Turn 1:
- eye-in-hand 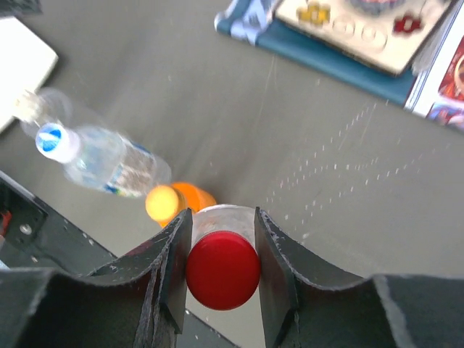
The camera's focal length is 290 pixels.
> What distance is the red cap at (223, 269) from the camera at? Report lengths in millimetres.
approx. 113 mm
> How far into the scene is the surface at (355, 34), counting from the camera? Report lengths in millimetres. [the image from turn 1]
approx. 403 mm
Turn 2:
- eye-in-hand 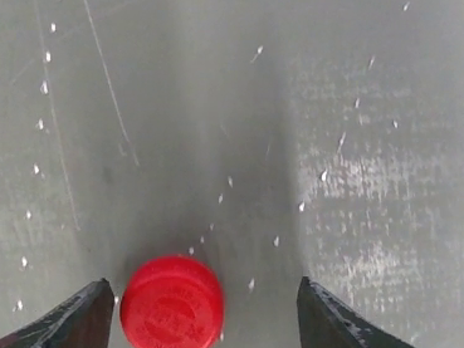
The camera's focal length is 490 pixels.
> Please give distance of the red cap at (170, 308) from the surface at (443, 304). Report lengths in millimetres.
approx. 87 mm
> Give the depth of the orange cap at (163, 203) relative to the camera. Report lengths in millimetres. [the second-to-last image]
approx. 299 mm
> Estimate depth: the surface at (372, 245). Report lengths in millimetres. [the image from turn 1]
approx. 355 mm
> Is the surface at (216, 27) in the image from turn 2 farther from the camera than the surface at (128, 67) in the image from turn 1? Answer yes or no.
no
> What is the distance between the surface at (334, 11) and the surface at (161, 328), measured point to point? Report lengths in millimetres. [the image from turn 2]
approx. 104 mm
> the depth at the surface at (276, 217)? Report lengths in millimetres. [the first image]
approx. 385 mm
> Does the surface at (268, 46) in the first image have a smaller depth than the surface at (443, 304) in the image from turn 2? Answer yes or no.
no
